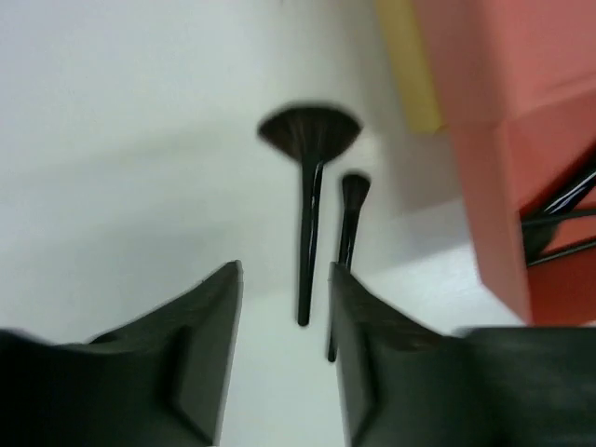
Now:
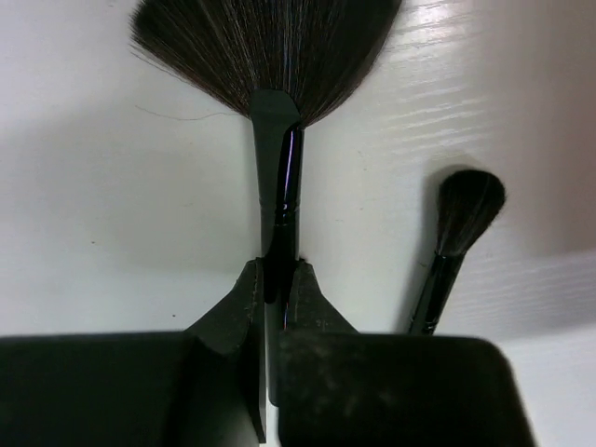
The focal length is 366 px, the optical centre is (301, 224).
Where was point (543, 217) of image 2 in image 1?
[388, 193]
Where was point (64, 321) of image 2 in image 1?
[152, 267]
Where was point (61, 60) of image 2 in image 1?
[181, 132]
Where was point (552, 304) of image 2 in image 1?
[406, 240]
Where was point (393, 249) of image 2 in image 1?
[323, 213]
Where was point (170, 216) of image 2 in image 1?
[218, 200]
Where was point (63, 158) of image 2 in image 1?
[173, 173]
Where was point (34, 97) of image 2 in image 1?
[166, 147]
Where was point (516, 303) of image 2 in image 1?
[388, 241]
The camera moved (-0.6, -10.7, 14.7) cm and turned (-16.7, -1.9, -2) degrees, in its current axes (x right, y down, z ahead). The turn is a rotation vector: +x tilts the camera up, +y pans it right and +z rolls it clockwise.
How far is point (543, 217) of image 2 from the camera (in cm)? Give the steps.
Same point in image 1: (388, 193)
Lens distortion: small
Corrected for the turn = (388, 193) rotated by (16.7, 1.9, 2) degrees = (411, 82)
Parallax in y = 82 - 217 = -135 px
Pixels from centre = 82 - 224 = -142 px
Depth = (focal length * move down - pixels from centre * move ahead) / parallax = (366 * (-10.7) - (-142) * 14.7) / (-135) = (-3916.2 - (-2087.4)) / (-135) = -1828.8 / (-135) = 13.5 cm
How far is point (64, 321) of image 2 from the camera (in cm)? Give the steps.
Same point in image 1: (152, 267)
Lens distortion: small
Corrected for the turn = (152, 267) rotated by (16.7, 1.9, 2) degrees = (165, 155)
Parallax in y = 155 - 321 = -166 px
Pixels from centre = 155 - 224 = -69 px
Depth = (focal length * move down - pixels from centre * move ahead) / parallax = (366 * (-10.7) - (-69) * 14.7) / (-166) = (-3916.2 - (-1014.3)) / (-166) = -2901.9 / (-166) = 17.5 cm
